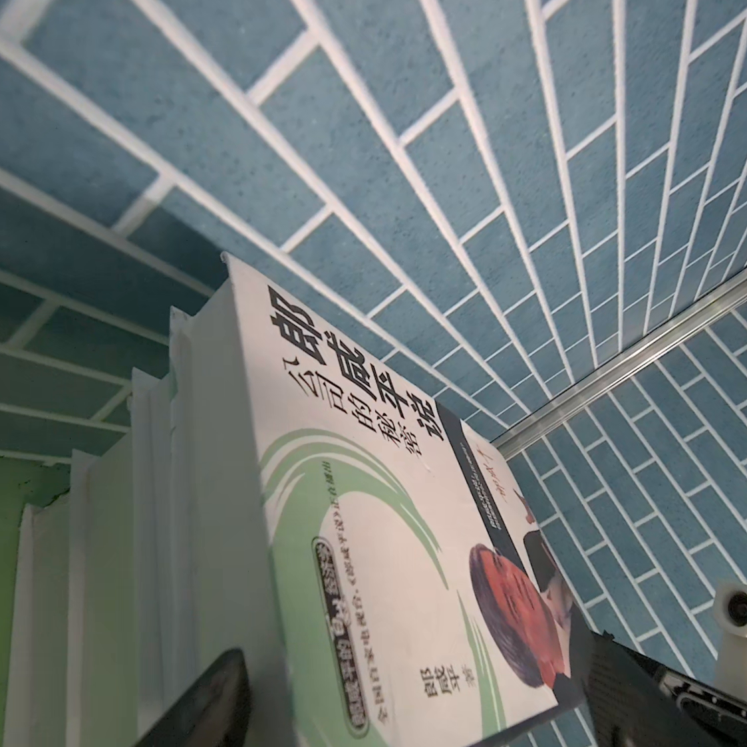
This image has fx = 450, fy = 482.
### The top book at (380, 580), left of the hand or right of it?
Left

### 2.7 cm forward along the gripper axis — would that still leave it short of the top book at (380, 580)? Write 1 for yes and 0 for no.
1

